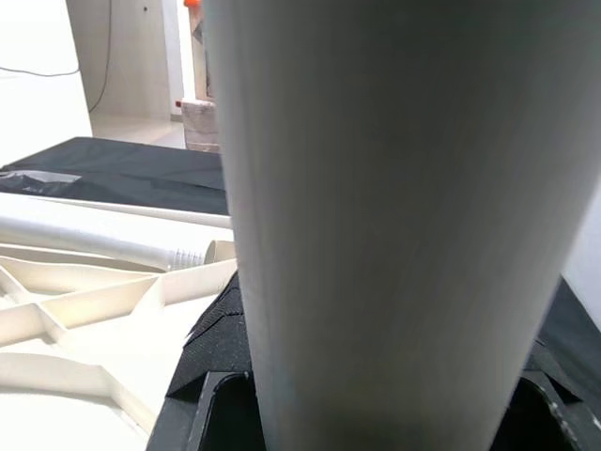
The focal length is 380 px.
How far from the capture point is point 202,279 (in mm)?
334

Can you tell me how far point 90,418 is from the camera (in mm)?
225

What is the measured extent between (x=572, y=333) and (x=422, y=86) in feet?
1.32

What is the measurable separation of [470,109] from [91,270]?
0.35 m

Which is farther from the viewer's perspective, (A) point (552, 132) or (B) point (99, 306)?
(B) point (99, 306)

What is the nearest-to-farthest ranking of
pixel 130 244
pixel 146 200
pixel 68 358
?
pixel 68 358 < pixel 130 244 < pixel 146 200

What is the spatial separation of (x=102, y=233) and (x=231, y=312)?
317 millimetres

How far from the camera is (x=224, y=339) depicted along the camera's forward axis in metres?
0.07

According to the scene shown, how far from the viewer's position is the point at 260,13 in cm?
3.8

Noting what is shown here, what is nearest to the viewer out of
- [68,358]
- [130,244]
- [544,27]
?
[544,27]

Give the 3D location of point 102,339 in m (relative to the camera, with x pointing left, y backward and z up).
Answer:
(0.145, -0.279, -0.088)

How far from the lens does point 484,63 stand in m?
0.04

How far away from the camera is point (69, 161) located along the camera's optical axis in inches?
24.53

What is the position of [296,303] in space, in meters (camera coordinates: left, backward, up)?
(0.001, -0.051, -0.011)

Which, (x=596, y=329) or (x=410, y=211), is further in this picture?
(x=596, y=329)

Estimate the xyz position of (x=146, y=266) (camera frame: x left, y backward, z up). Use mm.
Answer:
(139, -342, -41)

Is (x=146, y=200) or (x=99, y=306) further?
(x=146, y=200)

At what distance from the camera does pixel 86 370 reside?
0.24 m

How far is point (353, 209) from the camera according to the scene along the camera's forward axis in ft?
0.14

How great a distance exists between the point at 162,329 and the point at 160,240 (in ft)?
0.28

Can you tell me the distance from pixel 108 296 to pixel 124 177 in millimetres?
327

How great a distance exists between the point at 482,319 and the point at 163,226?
35.4cm

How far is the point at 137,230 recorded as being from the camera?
0.35m
